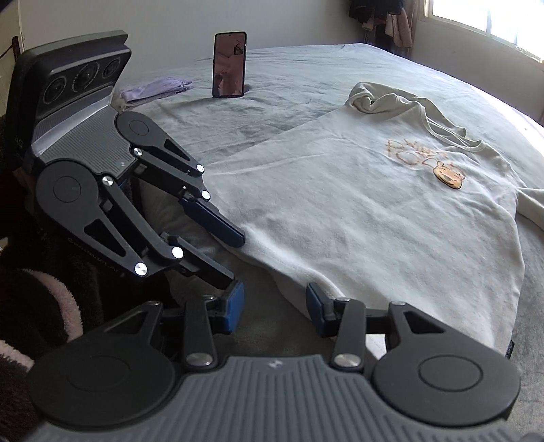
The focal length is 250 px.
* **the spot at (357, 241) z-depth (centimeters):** 21
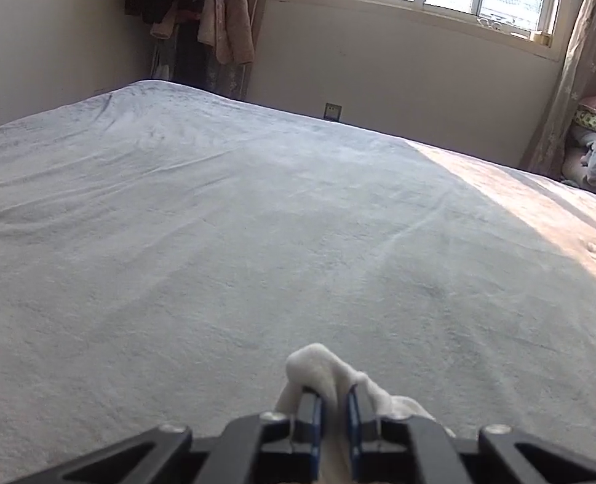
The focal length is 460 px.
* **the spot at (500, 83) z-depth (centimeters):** 206
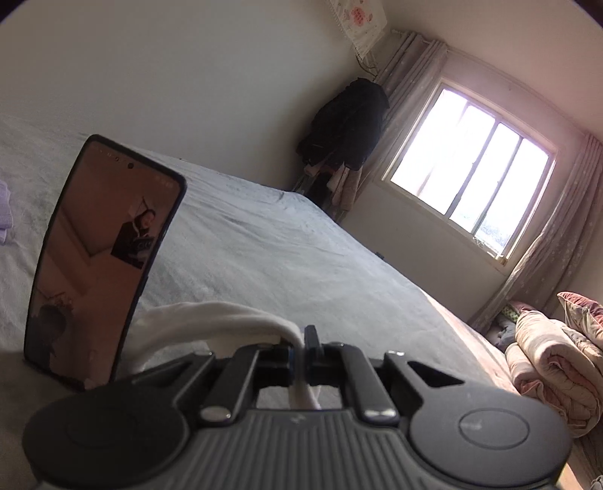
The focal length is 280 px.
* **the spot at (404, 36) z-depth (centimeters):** 204
